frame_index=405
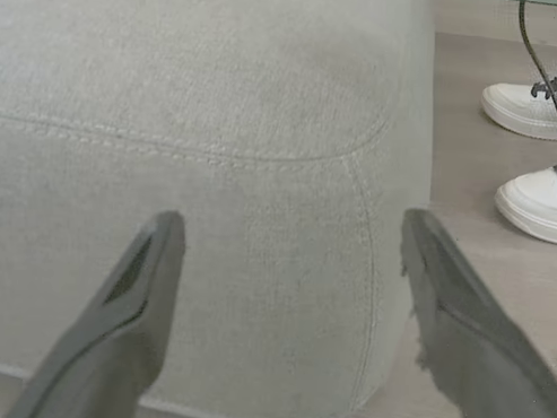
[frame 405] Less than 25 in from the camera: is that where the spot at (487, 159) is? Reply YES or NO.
NO
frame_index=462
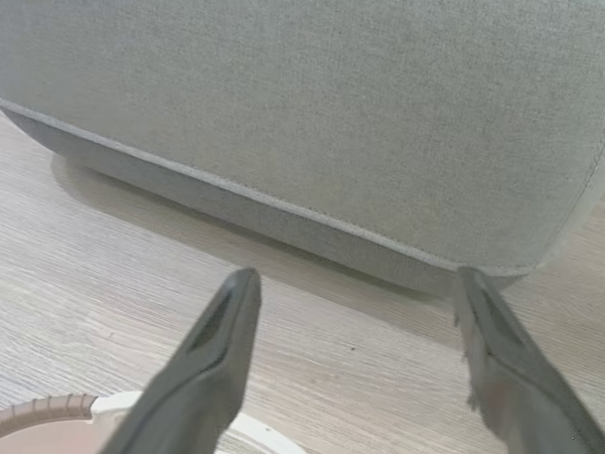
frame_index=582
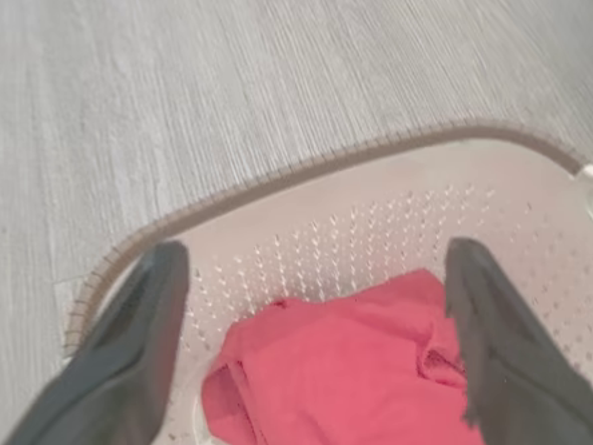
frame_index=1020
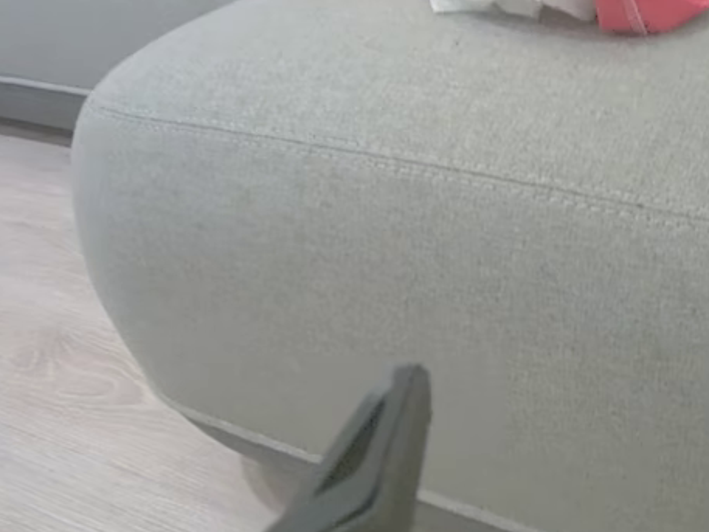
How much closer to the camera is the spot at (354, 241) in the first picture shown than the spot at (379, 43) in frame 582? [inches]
11.2 in
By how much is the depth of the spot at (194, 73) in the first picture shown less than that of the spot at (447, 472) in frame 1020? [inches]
4.8 in
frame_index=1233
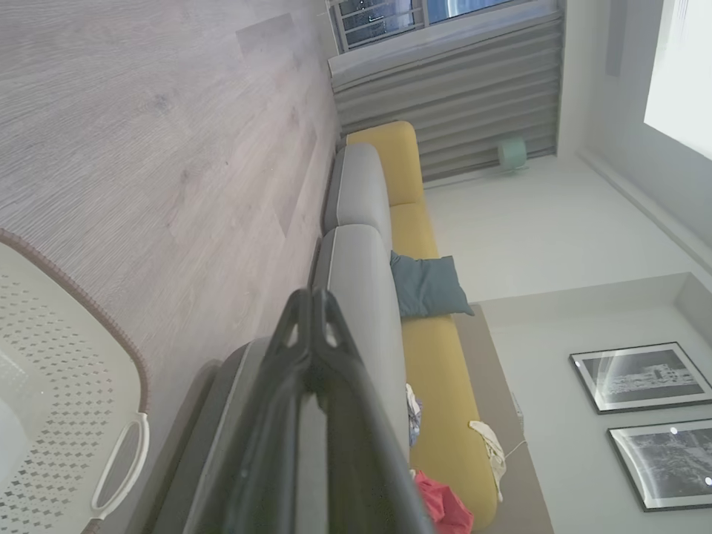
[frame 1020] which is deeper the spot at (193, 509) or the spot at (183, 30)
the spot at (193, 509)
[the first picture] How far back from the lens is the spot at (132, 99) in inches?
12.2 in
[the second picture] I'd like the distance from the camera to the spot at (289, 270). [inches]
19.9 in
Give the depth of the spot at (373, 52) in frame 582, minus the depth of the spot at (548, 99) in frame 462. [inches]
13.0 in
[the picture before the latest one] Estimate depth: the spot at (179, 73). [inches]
18.9 in
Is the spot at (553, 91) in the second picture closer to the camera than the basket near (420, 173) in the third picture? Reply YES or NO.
YES
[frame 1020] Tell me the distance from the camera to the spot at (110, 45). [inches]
44.8 in
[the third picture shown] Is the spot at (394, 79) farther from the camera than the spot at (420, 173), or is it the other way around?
the spot at (394, 79)
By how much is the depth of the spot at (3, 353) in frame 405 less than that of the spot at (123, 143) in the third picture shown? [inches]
5.5 in
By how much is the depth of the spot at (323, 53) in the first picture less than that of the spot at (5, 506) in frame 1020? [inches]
14.9 in
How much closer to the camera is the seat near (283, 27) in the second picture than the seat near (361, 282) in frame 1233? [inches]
49.8 in
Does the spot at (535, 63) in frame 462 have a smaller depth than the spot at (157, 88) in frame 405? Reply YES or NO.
YES
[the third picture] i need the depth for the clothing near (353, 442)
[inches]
15.0 in
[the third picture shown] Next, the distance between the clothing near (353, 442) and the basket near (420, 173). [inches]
6.3 in
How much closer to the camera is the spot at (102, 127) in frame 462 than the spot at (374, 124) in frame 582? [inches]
4.9 in
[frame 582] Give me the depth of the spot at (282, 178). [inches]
13.5 in
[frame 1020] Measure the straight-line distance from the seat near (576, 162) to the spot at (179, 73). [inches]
9.9 in
